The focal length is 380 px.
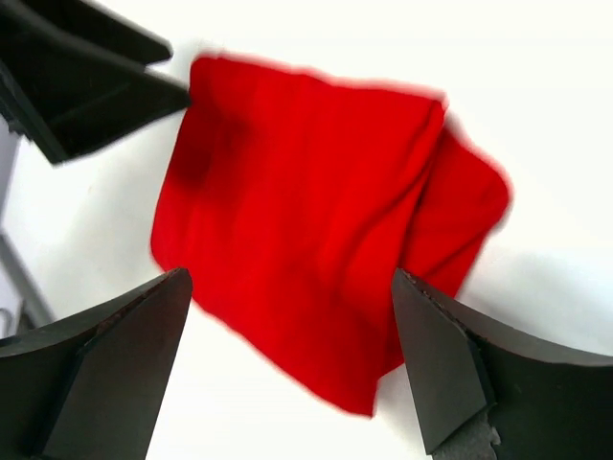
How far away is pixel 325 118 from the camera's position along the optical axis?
0.259 m

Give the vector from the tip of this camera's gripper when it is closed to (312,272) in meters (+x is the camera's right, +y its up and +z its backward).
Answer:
(0.010, -0.009, -0.116)

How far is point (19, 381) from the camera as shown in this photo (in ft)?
0.199

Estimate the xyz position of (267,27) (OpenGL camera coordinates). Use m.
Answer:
(-0.033, 0.174, -0.311)

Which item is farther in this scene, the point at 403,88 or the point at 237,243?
the point at 237,243

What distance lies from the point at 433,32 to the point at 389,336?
194 millimetres

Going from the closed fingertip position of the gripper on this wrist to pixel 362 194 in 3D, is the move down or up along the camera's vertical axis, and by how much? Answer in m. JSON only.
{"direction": "up", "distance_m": 0.043}

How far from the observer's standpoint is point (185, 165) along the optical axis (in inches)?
12.62

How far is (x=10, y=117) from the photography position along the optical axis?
0.674 feet

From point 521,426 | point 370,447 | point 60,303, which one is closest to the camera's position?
point 521,426

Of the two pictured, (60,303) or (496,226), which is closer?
(496,226)

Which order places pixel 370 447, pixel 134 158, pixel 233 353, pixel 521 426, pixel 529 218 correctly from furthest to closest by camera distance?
pixel 134 158
pixel 233 353
pixel 370 447
pixel 529 218
pixel 521 426

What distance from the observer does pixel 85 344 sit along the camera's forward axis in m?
0.079

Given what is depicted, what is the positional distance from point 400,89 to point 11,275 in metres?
0.695

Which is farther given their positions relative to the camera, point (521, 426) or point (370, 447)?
point (370, 447)

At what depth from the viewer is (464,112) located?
0.739 ft

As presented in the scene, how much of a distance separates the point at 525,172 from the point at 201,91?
249 mm

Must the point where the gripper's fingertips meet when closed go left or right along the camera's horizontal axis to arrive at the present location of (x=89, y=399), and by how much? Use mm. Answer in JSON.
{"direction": "left", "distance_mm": 41}

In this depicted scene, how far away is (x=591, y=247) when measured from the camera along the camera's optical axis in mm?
191

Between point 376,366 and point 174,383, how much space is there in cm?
24.5

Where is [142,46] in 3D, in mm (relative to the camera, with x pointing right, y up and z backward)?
(-124, 142, -279)

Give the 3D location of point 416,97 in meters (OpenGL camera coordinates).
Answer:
(0.066, 0.084, -0.225)

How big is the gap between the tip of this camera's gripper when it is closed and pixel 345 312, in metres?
0.112

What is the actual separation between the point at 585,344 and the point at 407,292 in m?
0.131

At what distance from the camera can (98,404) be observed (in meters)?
0.084

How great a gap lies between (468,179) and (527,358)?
6.62 inches

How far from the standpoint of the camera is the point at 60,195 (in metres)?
0.533
